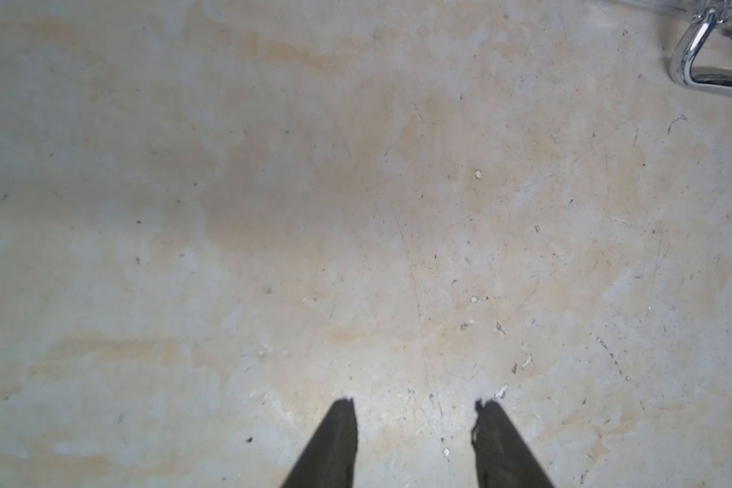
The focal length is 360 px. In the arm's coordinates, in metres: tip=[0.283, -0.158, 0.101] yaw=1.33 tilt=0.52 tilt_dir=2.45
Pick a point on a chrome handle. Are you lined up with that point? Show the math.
Chrome handle: pixel (713, 80)
Where the gripper would land: (355, 302)
Gap right in the image ~ 0.217 m
Gap up in the image ~ 0.114 m
Image right, in the arm's axes = (cos(yaw), sin(yaw)) = (cos(1.33), sin(1.33)) = (0.238, 0.971)
Image up, in the arm's axes = (-sin(yaw), cos(yaw)) = (-0.971, 0.238)
Move = gap right * image right + gap up * image up = 0.217 * (0.238, 0.971) + 0.114 * (-0.971, 0.238) = (-0.059, 0.238) m
Target = tip + move = (0.283, -0.158) + (-0.059, 0.238) = (0.224, 0.080) m
Distance to move = sqrt((-0.059)**2 + 0.238**2) = 0.245 m
Lined up (within 0.02 m)? 0.245 >= 0.02, so no
